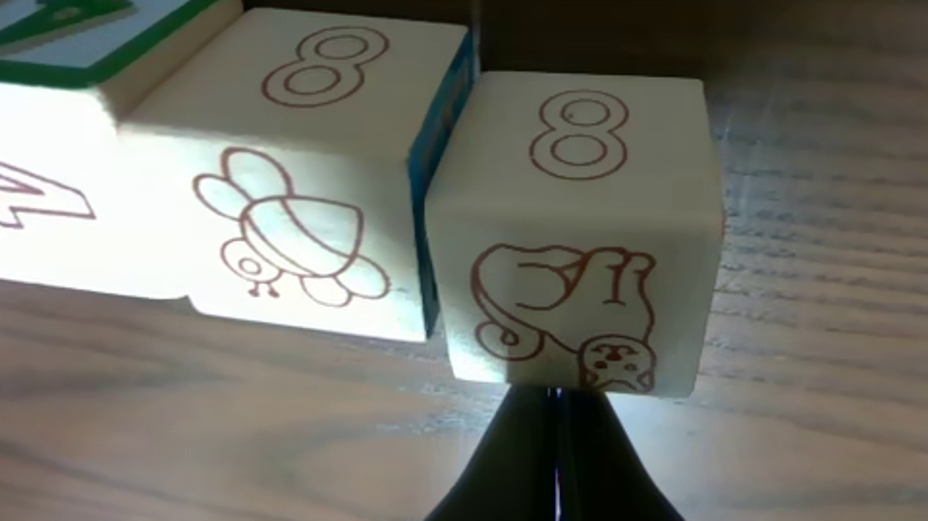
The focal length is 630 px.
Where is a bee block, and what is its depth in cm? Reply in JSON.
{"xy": [286, 137], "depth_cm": 6.1}
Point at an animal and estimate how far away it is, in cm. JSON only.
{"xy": [556, 292], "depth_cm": 6.7}
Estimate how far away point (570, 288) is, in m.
0.067
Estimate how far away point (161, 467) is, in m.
0.175
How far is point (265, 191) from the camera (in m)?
0.064
